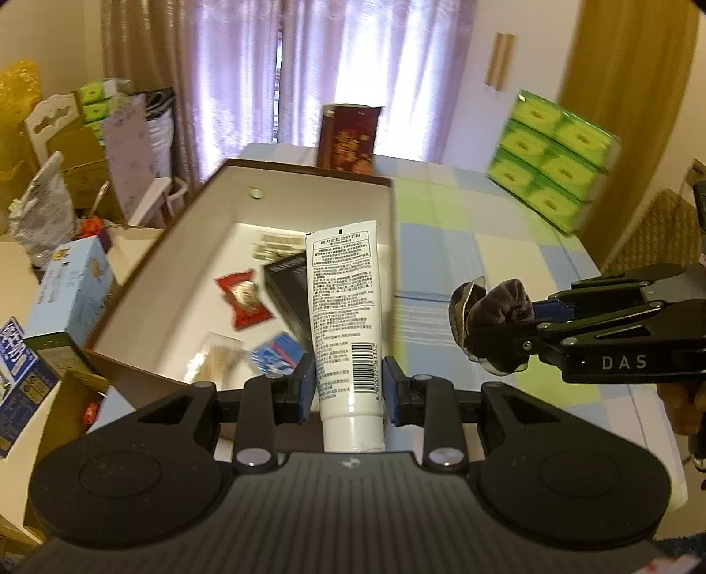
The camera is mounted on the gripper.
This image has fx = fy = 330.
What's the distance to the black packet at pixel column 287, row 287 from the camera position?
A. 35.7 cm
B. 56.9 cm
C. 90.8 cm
A. 35.7 cm
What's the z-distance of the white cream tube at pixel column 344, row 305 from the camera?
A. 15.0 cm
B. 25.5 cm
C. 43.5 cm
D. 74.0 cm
A. 15.0 cm
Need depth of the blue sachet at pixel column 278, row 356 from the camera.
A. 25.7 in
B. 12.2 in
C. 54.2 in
B. 12.2 in
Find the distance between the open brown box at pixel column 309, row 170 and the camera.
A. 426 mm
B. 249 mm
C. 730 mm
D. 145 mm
A. 426 mm
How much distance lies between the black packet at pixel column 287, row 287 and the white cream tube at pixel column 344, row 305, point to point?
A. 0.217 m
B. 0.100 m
A. 0.217 m
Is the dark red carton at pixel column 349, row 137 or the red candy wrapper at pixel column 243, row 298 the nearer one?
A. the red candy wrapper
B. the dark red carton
A. the red candy wrapper
